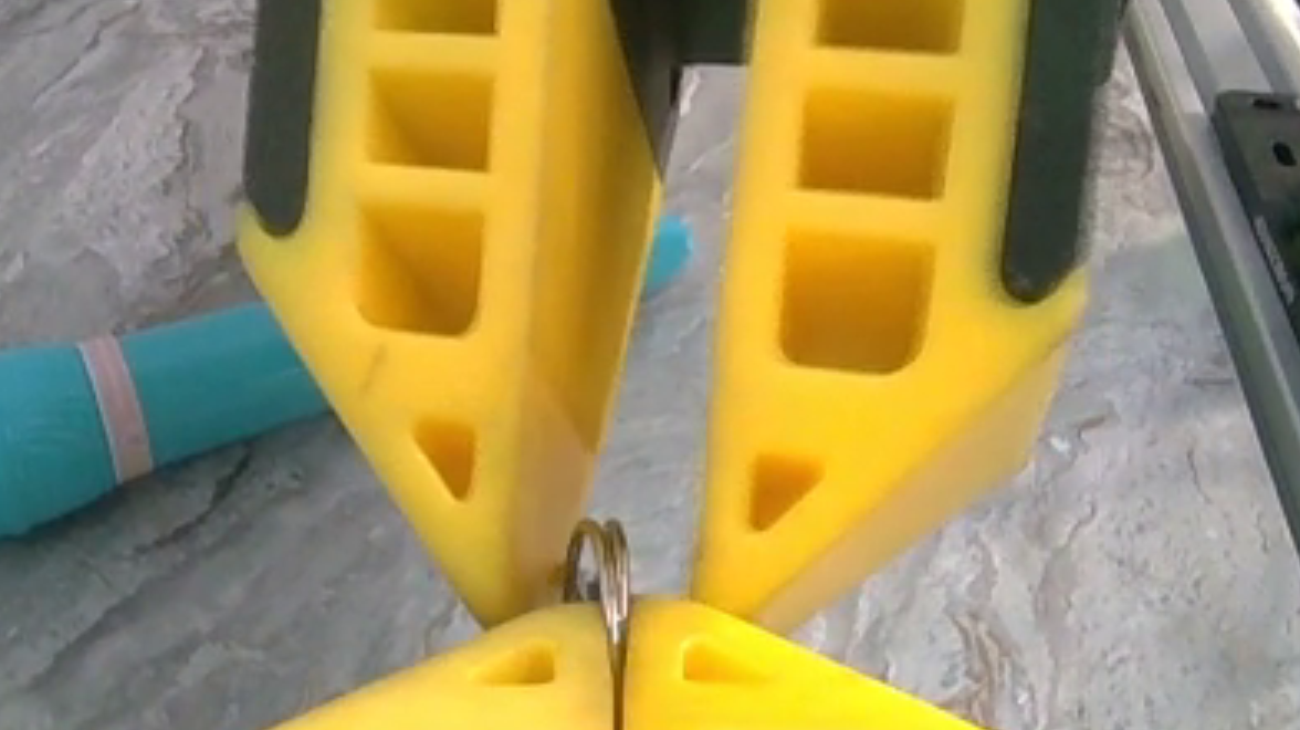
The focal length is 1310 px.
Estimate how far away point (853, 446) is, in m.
0.093
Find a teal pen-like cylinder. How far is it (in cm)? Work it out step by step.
Pixel: (77, 439)
Opposite edges: (48, 345), (87, 503)
Span in the image = sqrt((87 - 48)**2 + (503 - 345)**2) = 163 px
Physical span ~ 3.9 cm
Distance from the camera = focal length * physical span / span in the image = 1310 * 3.9 / 163 = 31.3 cm
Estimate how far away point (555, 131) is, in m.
0.106
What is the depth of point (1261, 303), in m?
0.399
